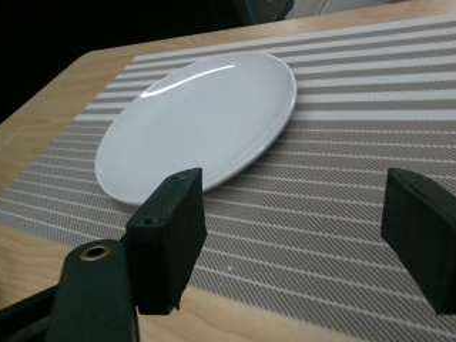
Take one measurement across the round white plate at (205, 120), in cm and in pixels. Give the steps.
Actual span ≈ 19.4 cm
Edge pixels: (104, 189), (287, 67)
Apparent span = √((287 − 104)² + (189 − 67)²) = 220 px
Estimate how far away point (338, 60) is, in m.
0.302
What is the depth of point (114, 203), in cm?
27.4
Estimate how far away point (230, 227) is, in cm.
21.5
